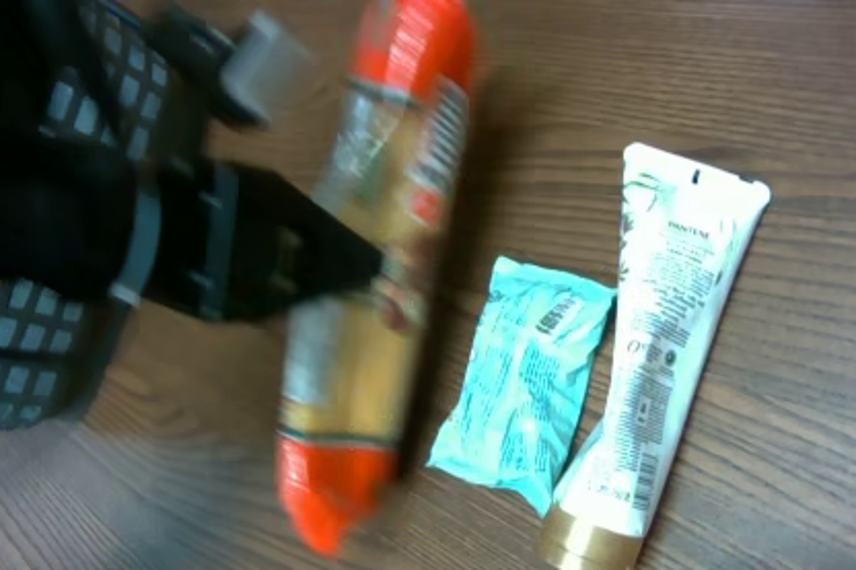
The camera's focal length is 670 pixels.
If both were moved onto an empty tray, which would take up less of its surface, the gold cap @ (x=595, y=554) or the teal packet @ (x=507, y=429)?
A. the teal packet
B. the gold cap
=> B
If the wrist camera were aimed at the white tube @ (x=696, y=206), which way should it pan to aim at the teal packet @ (x=507, y=429), left or right?
A. right
B. left
=> B
To put the teal packet @ (x=507, y=429) on the opposite side of the white tube @ (x=696, y=206) in the camera's view, should it be moved left or right?
A. left
B. right
=> B
Would the gripper need to open less wide for the teal packet @ (x=507, y=429) than for the gold cap @ (x=595, y=554)?
A. yes
B. no
=> B
